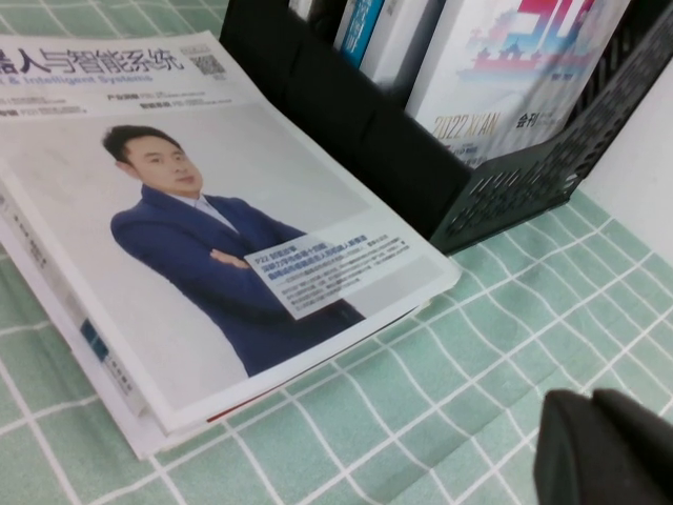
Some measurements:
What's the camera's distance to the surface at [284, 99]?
About 48.0 cm
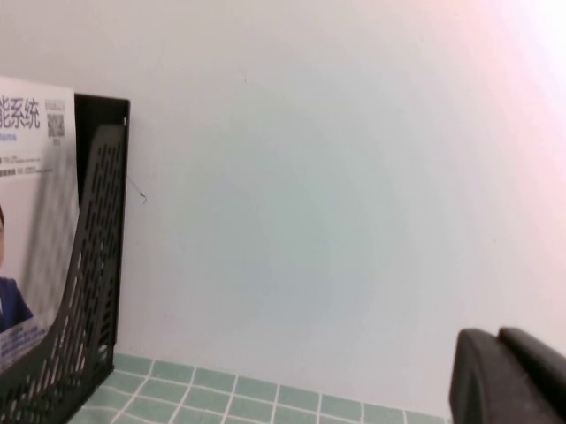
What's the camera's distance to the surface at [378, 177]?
About 52.8 cm
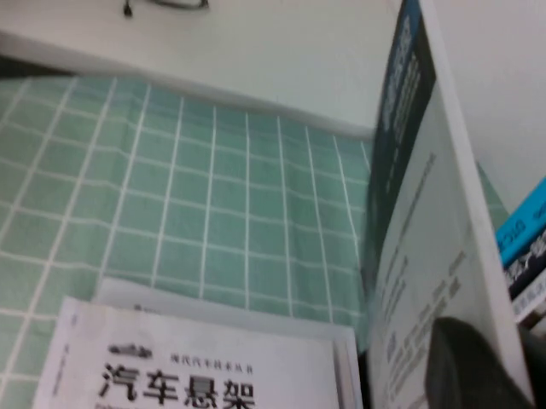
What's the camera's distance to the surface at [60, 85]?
About 57.2 cm
